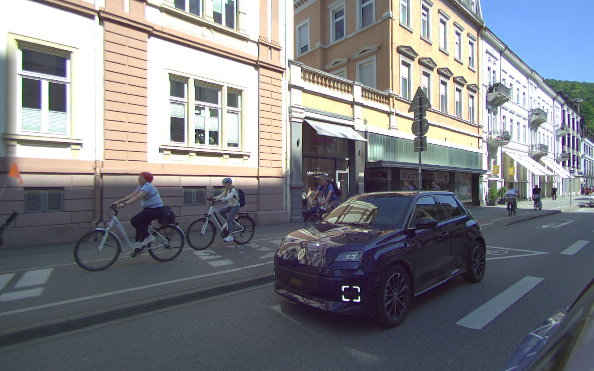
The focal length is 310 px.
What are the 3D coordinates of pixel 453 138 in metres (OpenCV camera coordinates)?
(11.68, -3.01, 22.35)

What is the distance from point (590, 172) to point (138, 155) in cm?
8759

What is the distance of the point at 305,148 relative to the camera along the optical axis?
1851cm

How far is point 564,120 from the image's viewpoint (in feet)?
159

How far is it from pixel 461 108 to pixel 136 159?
2352 cm

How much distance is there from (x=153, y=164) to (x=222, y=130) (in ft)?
8.38

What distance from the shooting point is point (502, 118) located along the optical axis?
95.7 ft

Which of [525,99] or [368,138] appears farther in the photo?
[525,99]

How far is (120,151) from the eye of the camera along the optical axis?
849 centimetres

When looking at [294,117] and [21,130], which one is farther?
[294,117]

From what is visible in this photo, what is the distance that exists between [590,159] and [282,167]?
8249 centimetres

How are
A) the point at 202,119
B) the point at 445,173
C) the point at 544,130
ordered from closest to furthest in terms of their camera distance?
1. the point at 202,119
2. the point at 445,173
3. the point at 544,130

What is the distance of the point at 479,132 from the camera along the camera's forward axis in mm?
25588

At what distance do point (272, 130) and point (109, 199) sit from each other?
5.96 meters

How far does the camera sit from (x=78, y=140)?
25.9ft

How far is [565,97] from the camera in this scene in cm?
4647

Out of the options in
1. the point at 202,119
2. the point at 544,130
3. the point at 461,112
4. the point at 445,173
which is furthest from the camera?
the point at 544,130

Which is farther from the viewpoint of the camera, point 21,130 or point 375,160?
point 375,160

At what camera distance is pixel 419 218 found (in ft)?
15.6

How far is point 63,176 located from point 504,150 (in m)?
33.9

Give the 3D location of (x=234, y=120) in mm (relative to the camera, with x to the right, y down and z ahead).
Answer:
(-2131, -2166, 11209)

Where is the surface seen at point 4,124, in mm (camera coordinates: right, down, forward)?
(-6665, -1274, 7088)

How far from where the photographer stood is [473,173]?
24.2 meters
